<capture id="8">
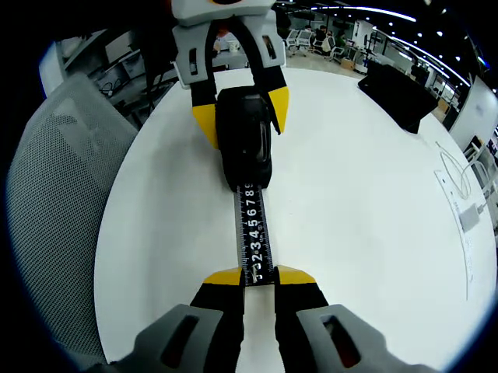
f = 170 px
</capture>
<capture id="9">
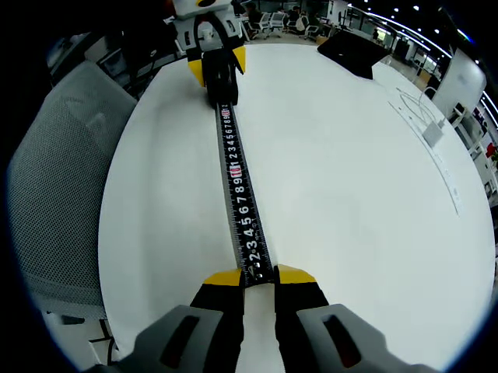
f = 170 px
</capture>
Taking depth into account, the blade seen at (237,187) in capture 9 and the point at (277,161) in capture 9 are 5.7 cm apart.
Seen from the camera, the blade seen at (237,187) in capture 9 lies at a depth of 14.7 cm.
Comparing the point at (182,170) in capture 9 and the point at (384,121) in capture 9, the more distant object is the point at (384,121) in capture 9.
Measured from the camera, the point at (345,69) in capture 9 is 33.2 cm away.
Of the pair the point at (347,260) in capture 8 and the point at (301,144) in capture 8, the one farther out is the point at (301,144) in capture 8.
